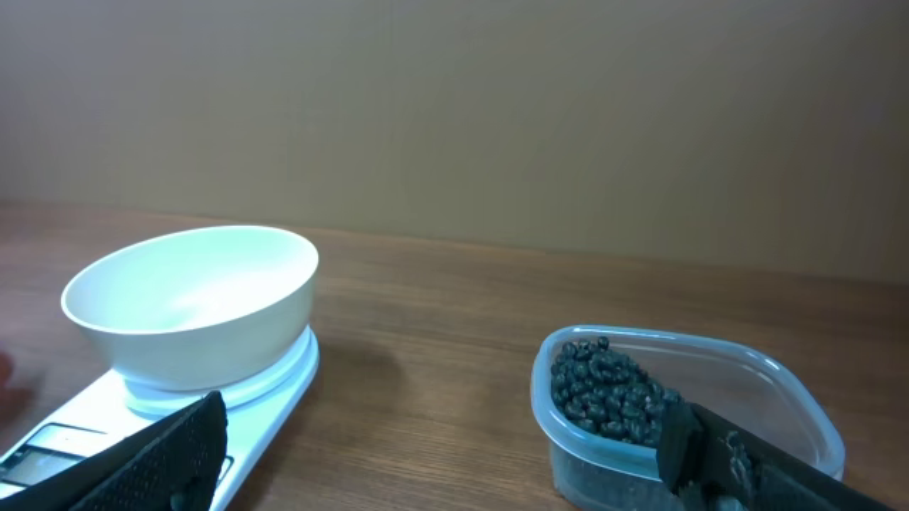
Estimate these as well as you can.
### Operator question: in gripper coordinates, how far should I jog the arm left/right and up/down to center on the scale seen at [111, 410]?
Move the gripper 233 mm to the left and 156 mm down.

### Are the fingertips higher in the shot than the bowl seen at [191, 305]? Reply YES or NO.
NO.

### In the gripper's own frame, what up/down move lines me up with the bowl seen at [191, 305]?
In the gripper's own frame, the vertical correction needed to align with the bowl seen at [191, 305] is 132 mm down.

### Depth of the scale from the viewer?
Roughly 312 mm from the viewpoint.

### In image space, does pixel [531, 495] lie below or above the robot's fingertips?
Pixel [531, 495] appears below the robot's fingertips in the picture.

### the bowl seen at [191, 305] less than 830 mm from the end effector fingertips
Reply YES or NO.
YES

